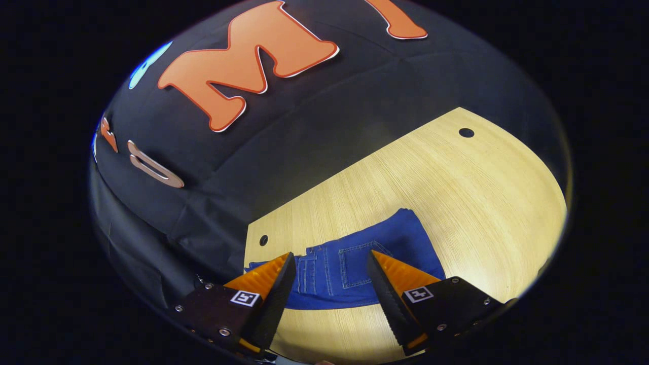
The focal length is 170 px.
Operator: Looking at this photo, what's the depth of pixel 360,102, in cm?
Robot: 37.5 cm.
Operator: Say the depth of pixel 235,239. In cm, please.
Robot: 75.3 cm.
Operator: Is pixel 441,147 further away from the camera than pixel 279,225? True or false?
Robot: False.
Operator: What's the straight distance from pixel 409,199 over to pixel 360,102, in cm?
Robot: 32.3 cm.
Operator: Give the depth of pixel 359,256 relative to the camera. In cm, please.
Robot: 35.7 cm.
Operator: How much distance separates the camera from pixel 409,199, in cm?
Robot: 39.4 cm.
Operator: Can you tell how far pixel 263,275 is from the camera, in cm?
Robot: 9.9 cm.
